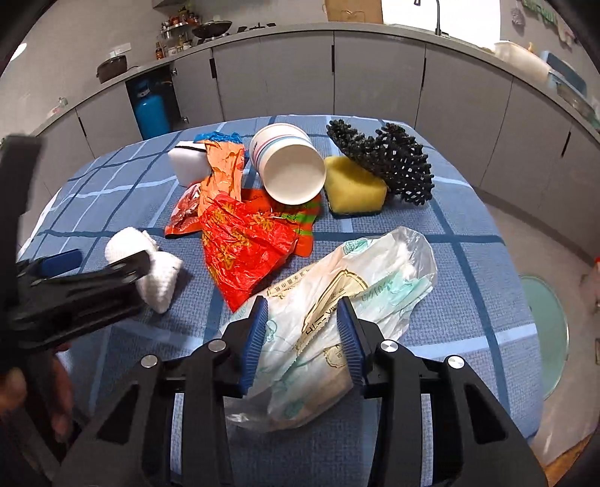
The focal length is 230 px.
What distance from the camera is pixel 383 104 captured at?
0.914 m

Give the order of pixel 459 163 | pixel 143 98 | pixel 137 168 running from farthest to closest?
pixel 143 98 > pixel 459 163 > pixel 137 168

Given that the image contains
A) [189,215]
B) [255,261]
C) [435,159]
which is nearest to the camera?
[255,261]

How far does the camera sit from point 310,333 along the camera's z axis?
0.103 m

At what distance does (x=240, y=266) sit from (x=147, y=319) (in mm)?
95

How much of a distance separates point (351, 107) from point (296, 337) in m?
1.197

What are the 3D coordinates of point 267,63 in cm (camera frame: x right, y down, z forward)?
(-18.6, -101.0, 97.5)

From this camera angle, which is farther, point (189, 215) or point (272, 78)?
point (272, 78)

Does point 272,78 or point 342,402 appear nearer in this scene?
point 342,402

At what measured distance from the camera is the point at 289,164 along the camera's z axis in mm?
173

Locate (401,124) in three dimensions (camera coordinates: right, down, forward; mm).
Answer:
(203, -246, 393)

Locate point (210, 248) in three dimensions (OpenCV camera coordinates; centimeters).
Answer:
(-6.5, 0.2, 15.7)

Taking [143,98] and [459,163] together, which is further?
[143,98]

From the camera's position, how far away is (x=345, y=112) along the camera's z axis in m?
1.037

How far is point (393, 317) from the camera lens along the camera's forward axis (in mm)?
114

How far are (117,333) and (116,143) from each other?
5.370 feet

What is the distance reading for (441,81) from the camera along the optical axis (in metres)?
0.675

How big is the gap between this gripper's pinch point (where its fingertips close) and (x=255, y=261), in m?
0.050

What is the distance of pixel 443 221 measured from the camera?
0.207 m

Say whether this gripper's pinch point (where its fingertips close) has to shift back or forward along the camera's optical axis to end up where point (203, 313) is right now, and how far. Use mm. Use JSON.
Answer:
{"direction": "forward", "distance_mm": 29}

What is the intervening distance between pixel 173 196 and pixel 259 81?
1.229 m

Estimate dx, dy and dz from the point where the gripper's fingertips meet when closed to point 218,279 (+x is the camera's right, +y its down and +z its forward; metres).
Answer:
(-0.058, -0.013, 0.022)

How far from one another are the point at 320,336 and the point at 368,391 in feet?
0.142

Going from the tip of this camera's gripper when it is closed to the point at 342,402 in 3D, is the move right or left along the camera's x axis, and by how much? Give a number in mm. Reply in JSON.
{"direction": "right", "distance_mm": 23}

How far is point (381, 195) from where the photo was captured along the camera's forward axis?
0.201m

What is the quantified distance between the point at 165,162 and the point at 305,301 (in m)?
0.358

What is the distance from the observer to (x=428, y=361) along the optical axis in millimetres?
70
